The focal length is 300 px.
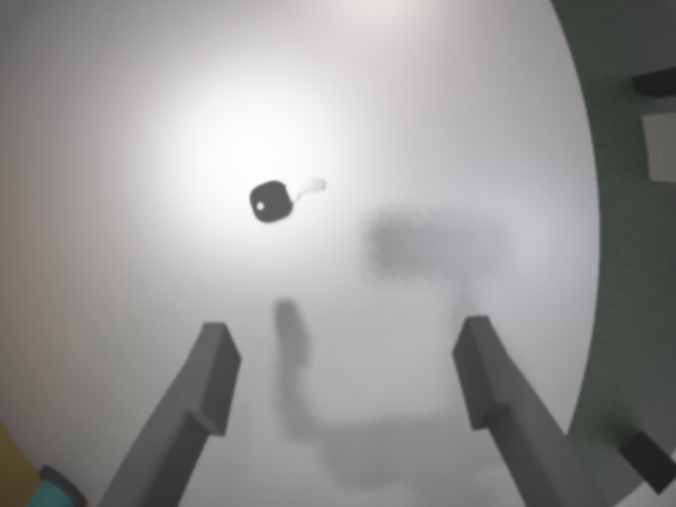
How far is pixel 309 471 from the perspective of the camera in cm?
19.8

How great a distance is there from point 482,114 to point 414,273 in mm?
103

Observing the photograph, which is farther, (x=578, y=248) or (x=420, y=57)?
(x=578, y=248)

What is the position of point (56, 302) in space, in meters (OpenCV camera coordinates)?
(-0.224, 0.035, 0.161)

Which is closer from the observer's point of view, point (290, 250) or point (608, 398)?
point (290, 250)

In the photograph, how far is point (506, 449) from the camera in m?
0.069

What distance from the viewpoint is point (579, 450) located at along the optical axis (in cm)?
119.7

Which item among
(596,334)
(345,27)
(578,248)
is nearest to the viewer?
(345,27)

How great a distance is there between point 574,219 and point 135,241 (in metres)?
0.289

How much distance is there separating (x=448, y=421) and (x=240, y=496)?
0.204 m

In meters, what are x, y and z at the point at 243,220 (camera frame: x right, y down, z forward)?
(-0.051, -0.018, 0.157)

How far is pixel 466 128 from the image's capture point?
5.90 inches

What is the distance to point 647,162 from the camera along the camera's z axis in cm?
83.1

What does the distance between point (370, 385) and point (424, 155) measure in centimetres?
14.4

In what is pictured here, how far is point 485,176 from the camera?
156mm

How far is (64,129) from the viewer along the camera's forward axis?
0.136 meters

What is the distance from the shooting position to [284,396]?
7.12 inches
